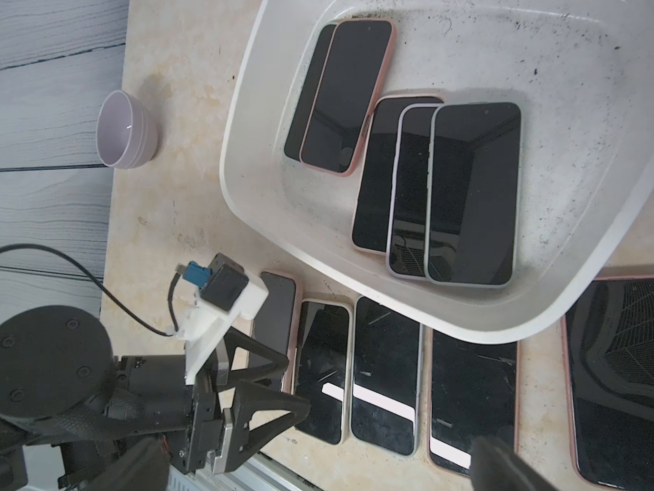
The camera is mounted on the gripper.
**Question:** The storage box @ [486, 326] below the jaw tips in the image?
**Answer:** no

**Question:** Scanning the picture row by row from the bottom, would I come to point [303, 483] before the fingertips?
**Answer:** yes

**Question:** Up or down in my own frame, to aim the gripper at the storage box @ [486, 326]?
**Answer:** down

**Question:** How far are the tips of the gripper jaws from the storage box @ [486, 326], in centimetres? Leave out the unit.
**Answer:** 18.5

